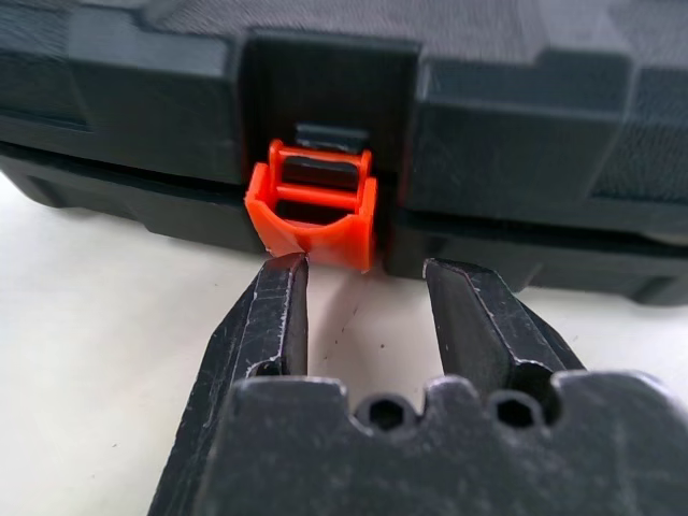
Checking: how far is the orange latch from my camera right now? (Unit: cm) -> 9.9 cm
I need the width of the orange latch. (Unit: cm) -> 2.7 cm
